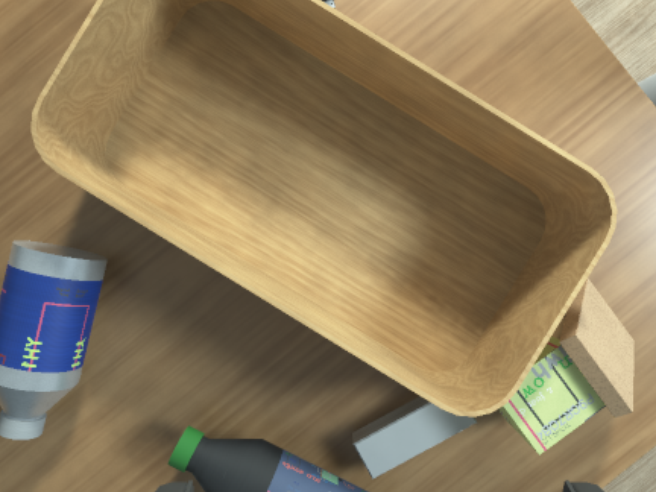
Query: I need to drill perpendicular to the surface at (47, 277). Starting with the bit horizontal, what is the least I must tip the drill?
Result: 73°
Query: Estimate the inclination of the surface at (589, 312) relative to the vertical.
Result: 34°
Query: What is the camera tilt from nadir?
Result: 1°
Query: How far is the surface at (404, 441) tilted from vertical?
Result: 90°
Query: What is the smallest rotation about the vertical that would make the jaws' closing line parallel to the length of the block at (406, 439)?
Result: 29°
